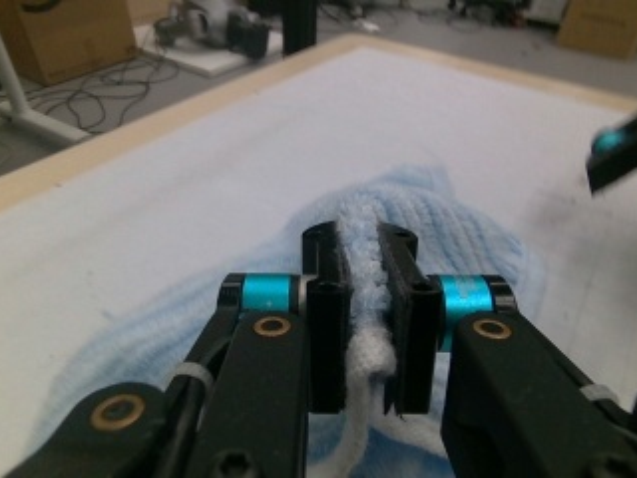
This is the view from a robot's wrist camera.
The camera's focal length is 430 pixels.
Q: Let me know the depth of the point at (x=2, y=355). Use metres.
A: The point at (x=2, y=355) sits about 0.189 m away.
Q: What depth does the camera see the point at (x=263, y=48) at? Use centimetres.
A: It's roughly 219.4 cm from the lens.
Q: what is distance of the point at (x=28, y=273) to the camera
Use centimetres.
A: The depth is 22.6 cm.
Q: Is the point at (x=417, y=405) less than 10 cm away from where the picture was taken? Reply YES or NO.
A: YES.
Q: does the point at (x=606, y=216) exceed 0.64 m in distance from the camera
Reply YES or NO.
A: NO.
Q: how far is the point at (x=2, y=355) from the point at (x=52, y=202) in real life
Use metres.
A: Just about 0.118 m.
